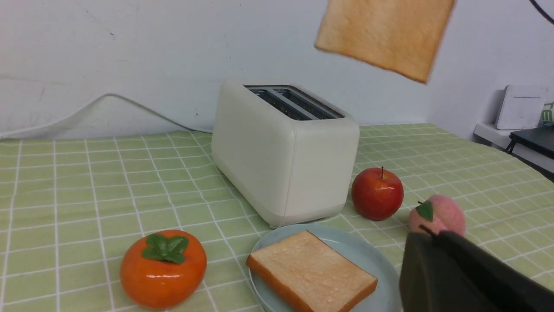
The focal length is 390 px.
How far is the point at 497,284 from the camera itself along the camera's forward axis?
8.8cm

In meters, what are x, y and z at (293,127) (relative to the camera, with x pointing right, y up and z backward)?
(0.017, 0.040, -0.467)

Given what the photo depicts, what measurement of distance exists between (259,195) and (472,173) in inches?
22.72

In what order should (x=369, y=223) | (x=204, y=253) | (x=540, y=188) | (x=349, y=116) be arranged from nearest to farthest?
(x=204, y=253) → (x=349, y=116) → (x=369, y=223) → (x=540, y=188)

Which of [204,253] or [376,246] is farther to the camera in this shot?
[376,246]

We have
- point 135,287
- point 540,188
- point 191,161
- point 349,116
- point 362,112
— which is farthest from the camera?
point 362,112

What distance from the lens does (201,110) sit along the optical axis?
81.5 cm

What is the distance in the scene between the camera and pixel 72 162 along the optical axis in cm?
61.5

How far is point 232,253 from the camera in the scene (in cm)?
48.7

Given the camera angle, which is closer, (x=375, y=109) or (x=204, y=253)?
(x=204, y=253)

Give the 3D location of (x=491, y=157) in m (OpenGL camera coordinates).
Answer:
(0.544, 0.009, -1.008)

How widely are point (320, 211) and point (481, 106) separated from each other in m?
0.989

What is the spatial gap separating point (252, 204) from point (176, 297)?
0.202m

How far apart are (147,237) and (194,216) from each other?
0.144 m

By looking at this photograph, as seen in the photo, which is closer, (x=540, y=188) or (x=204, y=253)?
(x=204, y=253)

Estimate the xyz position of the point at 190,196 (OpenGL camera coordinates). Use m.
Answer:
(-0.132, -0.054, -0.581)

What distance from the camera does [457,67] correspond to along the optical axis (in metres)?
1.134

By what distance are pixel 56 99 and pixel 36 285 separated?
0.389 meters

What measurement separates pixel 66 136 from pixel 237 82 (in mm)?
349

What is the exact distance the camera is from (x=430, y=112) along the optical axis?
1.181 meters

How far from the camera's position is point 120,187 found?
57.4 centimetres

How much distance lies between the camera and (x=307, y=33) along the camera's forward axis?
33.18 inches

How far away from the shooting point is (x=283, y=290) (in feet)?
1.329
